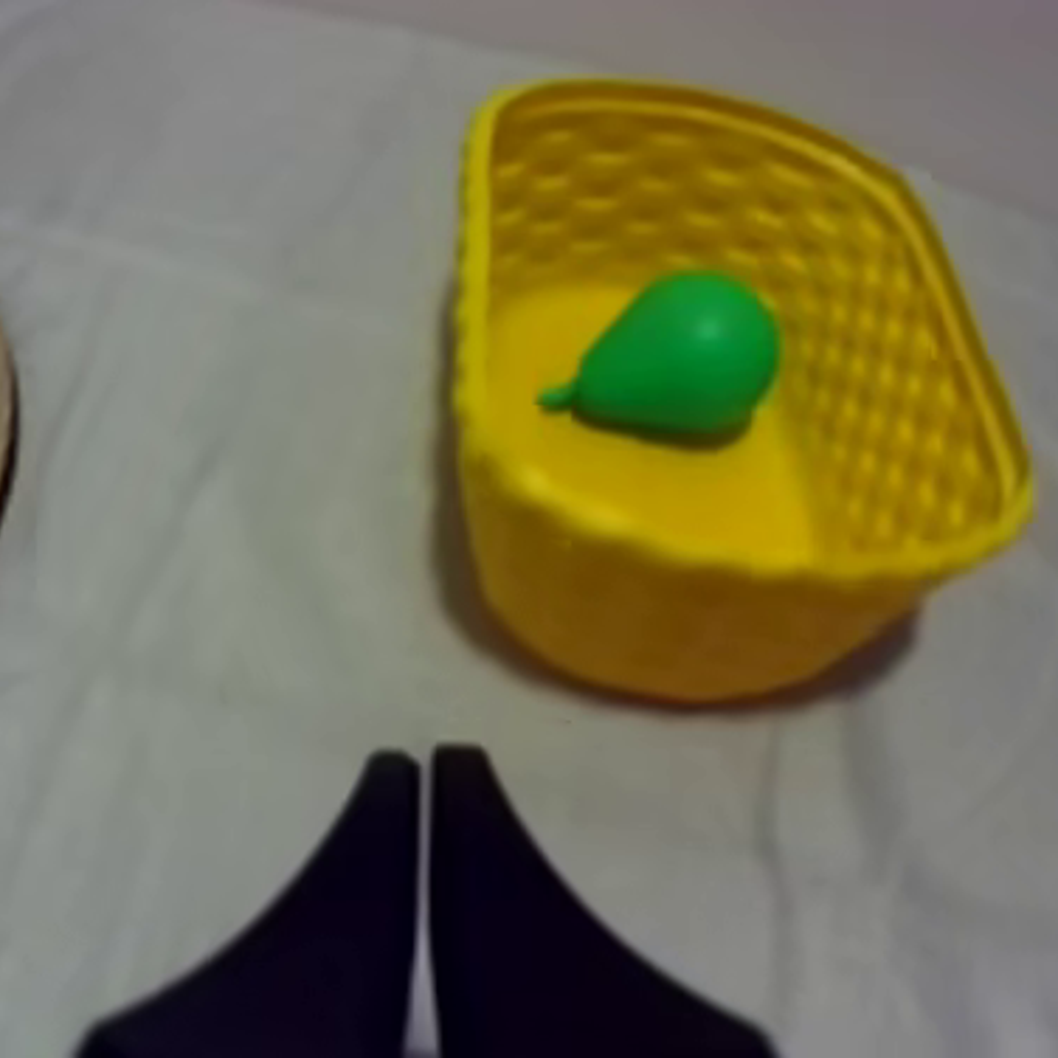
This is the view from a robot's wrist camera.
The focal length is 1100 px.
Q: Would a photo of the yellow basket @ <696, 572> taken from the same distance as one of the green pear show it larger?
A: Yes
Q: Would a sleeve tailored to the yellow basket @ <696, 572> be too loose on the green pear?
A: Yes
